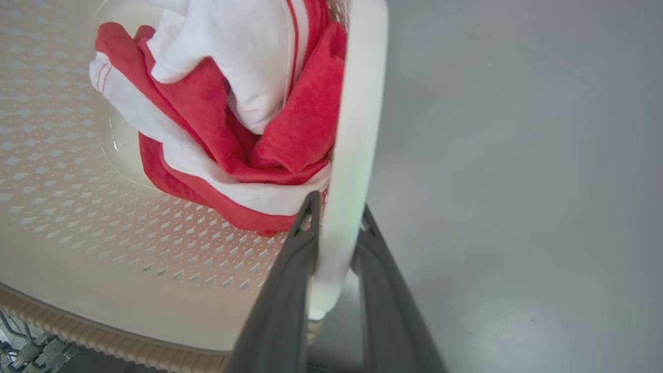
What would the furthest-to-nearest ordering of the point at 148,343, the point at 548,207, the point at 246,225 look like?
the point at 548,207 → the point at 246,225 → the point at 148,343

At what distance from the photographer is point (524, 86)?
0.839ft

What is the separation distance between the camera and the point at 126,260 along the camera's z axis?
0.197 metres

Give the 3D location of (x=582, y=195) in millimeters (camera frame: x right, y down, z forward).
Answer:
(273, 12, 266)

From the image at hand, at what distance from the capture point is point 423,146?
29.3 centimetres

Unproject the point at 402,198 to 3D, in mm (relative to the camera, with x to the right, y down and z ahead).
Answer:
(89, 17, 311)

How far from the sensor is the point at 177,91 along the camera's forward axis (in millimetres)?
164

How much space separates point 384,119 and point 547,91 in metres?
0.165

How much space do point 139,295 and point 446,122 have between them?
0.316 m

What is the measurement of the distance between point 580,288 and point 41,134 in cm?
59.8

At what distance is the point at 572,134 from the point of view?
0.840ft

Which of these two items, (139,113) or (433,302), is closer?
(139,113)

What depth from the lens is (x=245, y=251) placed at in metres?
0.212

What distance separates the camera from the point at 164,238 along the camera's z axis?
22.4 centimetres

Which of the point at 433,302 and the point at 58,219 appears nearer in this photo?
the point at 58,219

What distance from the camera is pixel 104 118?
0.270 m

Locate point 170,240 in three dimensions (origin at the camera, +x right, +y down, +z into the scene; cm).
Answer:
(-13.9, 4.8, 22.4)

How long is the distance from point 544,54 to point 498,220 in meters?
0.177

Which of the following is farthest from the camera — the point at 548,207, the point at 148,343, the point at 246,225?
the point at 548,207

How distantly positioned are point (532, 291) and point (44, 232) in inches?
19.43

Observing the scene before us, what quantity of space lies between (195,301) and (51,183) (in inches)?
7.51

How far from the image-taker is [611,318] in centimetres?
28.9

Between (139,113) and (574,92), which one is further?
(574,92)
